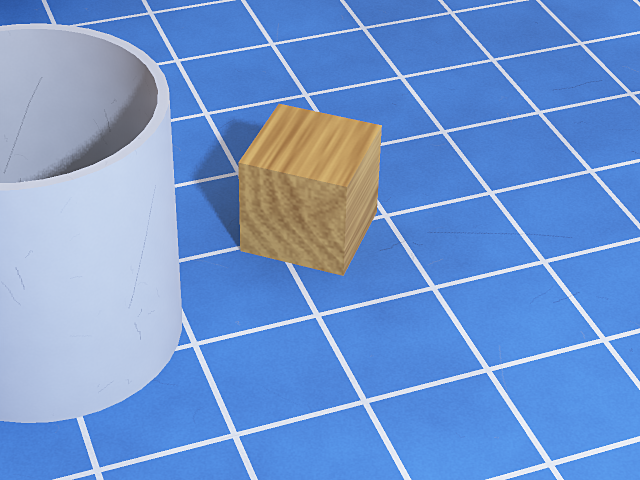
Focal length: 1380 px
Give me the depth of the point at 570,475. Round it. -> From where the picture was taken, the point at 570,475 is about 37 cm away.
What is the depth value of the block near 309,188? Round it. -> Seen from the camera, the block near 309,188 lies at a depth of 42 cm.
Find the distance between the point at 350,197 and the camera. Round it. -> Relative to the camera, the point at 350,197 sits at a depth of 42 cm.
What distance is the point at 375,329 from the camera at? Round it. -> The image puts the point at 375,329 at a depth of 42 cm.
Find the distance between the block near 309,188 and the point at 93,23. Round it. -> The direct distance between the block near 309,188 and the point at 93,23 works out to 18 cm.
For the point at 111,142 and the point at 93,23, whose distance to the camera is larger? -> Between the point at 111,142 and the point at 93,23, the more distant from the lens is the point at 93,23.
